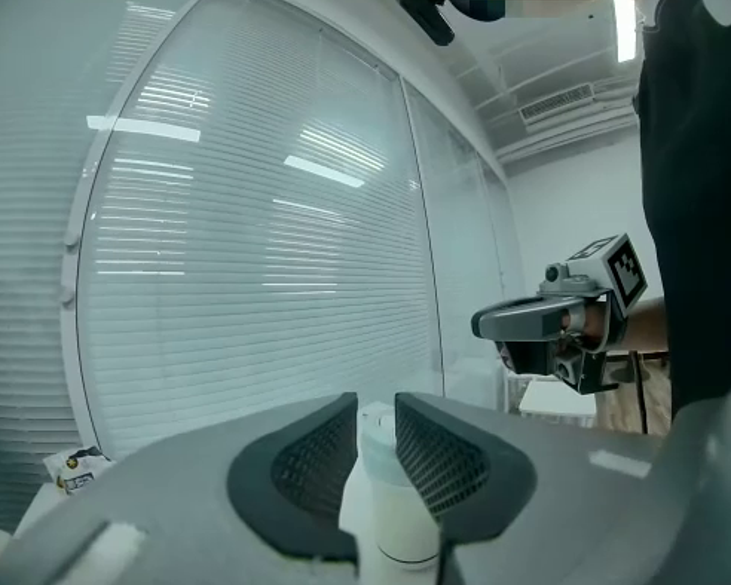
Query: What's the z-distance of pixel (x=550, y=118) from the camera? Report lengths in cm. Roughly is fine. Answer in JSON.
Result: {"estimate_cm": 159}
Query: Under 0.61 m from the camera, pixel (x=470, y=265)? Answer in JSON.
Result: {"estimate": false}
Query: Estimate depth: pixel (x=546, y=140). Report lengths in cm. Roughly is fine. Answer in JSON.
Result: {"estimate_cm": 182}
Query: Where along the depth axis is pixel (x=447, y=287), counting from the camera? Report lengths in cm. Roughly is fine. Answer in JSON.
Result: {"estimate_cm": 102}
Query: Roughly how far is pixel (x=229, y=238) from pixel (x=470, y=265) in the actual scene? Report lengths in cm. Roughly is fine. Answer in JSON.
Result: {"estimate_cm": 120}
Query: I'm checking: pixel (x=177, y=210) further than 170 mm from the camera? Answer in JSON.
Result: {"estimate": true}
